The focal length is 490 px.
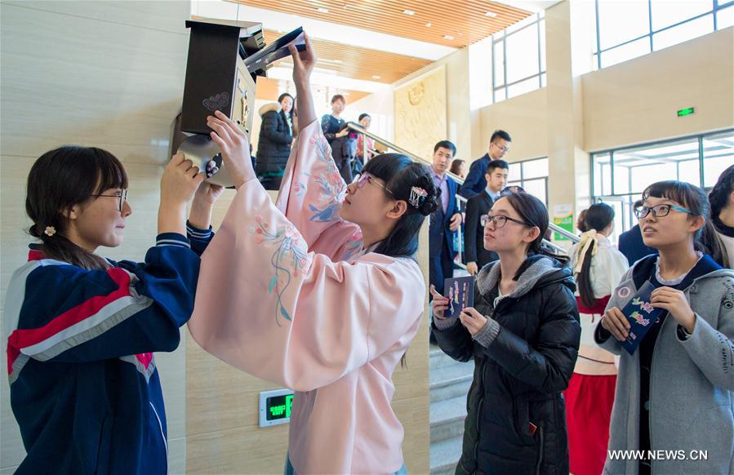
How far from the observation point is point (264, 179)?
455cm

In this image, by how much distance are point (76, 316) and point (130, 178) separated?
0.99m

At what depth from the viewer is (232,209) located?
107 centimetres

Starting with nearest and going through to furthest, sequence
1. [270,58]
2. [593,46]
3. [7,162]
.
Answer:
[270,58]
[7,162]
[593,46]

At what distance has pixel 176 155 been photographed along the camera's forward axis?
110 centimetres

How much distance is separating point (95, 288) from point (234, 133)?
42cm

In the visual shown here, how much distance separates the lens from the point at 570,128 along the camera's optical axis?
10.4 metres

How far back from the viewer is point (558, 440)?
1702 millimetres

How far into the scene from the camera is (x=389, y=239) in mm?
1342

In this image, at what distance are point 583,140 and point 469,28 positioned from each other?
151 inches

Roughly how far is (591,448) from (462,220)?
9.54ft

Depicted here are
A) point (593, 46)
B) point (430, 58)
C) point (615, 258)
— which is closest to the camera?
point (615, 258)

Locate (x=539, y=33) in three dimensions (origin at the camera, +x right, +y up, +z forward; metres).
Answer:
(4.13, 4.88, 11.81)

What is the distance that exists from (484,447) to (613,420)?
1.84 ft

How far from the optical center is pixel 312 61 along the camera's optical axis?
4.69 ft

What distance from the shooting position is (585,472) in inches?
125

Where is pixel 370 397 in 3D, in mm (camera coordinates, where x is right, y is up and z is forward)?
(8, -395, 1219)

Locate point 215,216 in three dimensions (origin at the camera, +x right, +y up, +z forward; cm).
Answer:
(-63, 9, 206)

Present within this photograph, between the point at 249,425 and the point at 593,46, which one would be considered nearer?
the point at 249,425

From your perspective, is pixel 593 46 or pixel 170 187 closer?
pixel 170 187

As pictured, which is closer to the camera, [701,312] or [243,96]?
[243,96]

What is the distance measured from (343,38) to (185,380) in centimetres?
1155

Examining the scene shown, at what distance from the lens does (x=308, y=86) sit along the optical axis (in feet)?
4.81
